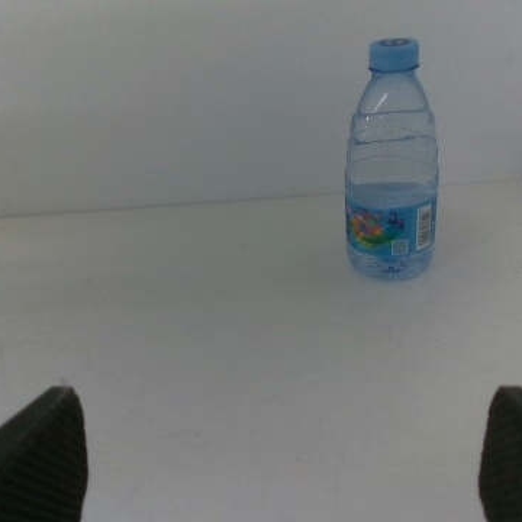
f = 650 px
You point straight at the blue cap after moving 0.085 m right and 0.055 m up.
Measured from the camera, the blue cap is 0.426 m away.
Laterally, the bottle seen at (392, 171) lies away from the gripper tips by 0.091 m right.
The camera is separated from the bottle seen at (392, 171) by 0.450 m.
